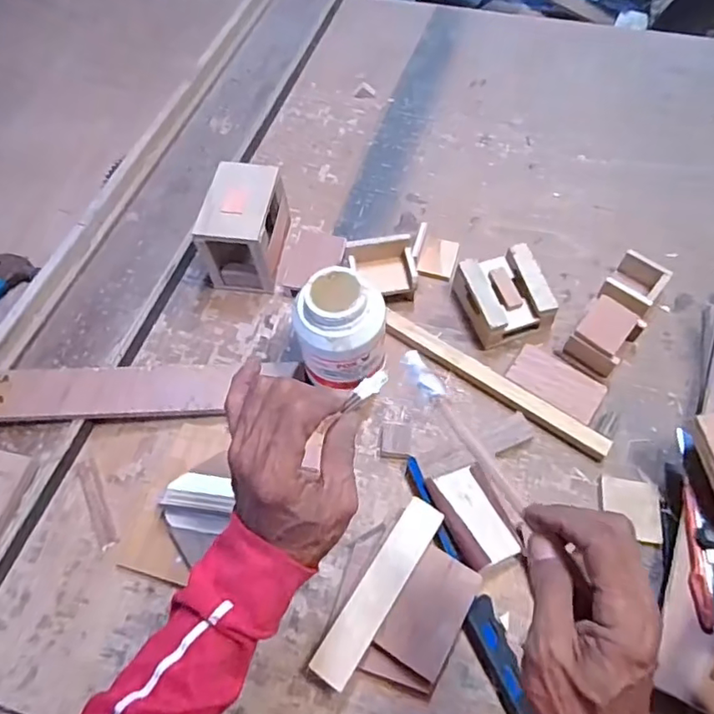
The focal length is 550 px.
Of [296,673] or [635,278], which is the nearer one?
[296,673]

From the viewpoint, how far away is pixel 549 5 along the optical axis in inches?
60.37

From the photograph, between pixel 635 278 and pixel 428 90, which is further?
pixel 428 90

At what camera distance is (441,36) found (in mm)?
960

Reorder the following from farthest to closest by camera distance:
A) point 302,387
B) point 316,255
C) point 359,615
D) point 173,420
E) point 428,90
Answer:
1. point 428,90
2. point 316,255
3. point 173,420
4. point 359,615
5. point 302,387

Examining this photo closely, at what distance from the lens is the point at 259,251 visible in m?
0.661

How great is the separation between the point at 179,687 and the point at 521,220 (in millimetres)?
672

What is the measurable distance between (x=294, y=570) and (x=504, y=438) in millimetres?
331

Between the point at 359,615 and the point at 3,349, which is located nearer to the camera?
the point at 359,615

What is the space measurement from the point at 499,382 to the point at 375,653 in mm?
312

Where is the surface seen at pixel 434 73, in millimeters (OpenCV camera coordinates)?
(135, -491, 914)

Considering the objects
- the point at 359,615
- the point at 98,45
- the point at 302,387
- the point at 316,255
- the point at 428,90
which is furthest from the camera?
the point at 98,45

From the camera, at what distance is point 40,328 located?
0.708 m

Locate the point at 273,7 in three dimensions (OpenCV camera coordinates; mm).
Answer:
(-154, -650, 985)

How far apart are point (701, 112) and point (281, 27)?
734mm

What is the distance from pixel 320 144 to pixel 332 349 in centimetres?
45.7

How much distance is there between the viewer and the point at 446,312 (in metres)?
0.711

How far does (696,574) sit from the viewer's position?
52.1 cm

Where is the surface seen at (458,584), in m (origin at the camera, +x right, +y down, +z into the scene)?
(0.096, 0.213, 0.537)

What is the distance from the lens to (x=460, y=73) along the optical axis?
0.908 m

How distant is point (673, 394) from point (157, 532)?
1.955 feet

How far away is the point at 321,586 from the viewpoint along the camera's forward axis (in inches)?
22.63

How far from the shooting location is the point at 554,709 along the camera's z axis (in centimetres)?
29.3
